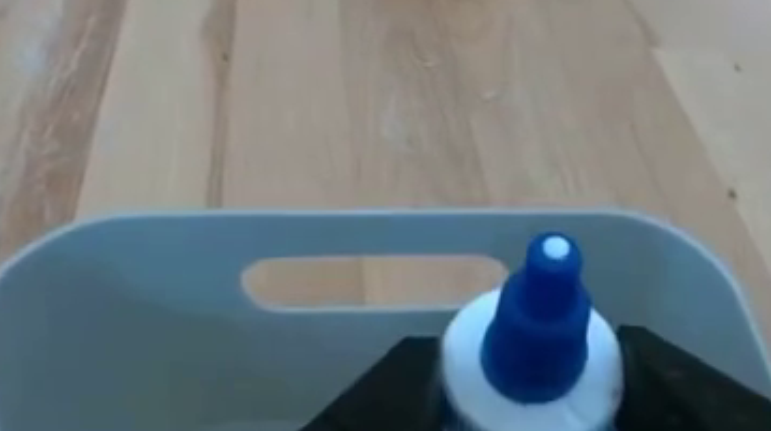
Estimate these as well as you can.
Measured at the fingertips, my distance to the bottle located at (531,378) is 0.9 in.
